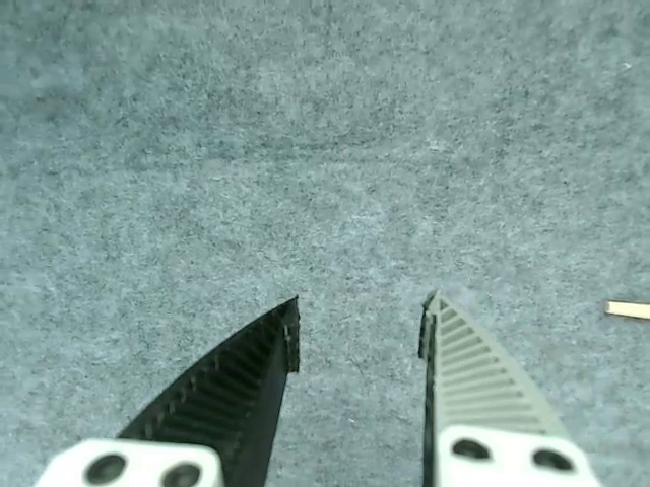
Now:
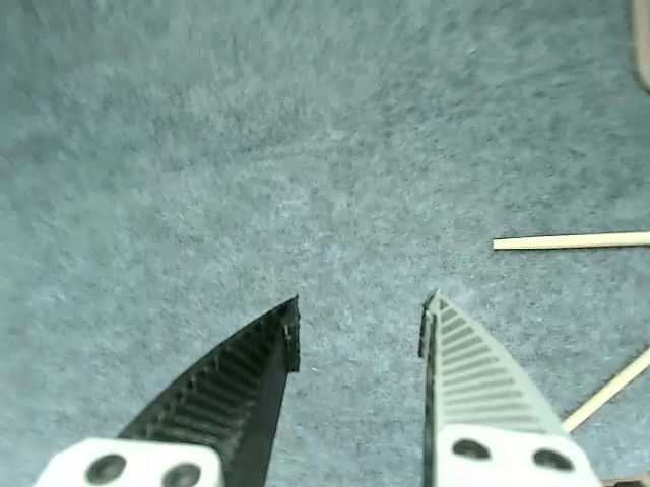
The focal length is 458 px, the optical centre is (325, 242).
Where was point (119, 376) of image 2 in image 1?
[105, 392]
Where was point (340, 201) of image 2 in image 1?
[422, 226]
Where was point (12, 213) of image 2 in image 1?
[7, 179]
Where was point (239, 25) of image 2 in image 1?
out of view
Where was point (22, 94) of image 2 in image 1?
[46, 34]
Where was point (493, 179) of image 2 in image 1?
[614, 228]
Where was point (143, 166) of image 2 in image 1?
[185, 147]
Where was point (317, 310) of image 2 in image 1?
[366, 352]
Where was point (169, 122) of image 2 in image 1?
[227, 98]
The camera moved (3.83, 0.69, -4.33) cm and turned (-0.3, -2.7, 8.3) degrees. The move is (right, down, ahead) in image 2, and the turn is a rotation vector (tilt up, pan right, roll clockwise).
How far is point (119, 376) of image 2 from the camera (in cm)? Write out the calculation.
Same point in image 1: (105, 392)
Lens distortion: small
With the camera's turn undone = (105, 392) rotated by (0.3, 2.7, -8.3) degrees = (154, 414)
Shift in y = 414 − 376 = 38 px
Pixels from centre = 414 − 242 = 172 px
Depth = (focal length × move down − pixels from centre × move ahead) ÷ shift = (458 × 0.69 − 172 × (-4.33)) ÷ 38 = (316.02 − (-744.76)) ÷ 38 = 1060.78 ÷ 38 = 27.9 cm
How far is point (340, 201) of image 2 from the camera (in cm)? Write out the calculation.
Same point in image 1: (422, 226)
Lens distortion: small
With the camera's turn undone = (422, 226) rotated by (0.3, 2.7, -8.3) degrees = (441, 208)
Shift in x = 441 − 340 = 101 px
Pixels from centre = 441 − 325 = 116 px
Depth = (focal length × move right − pixels from centre × move ahead) ÷ shift = (458 × 3.83 − 116 × (-4.33)) ÷ 101 = (1754.14 − (-502.28)) ÷ 101 = 2256.42 ÷ 101 = 22.3 cm
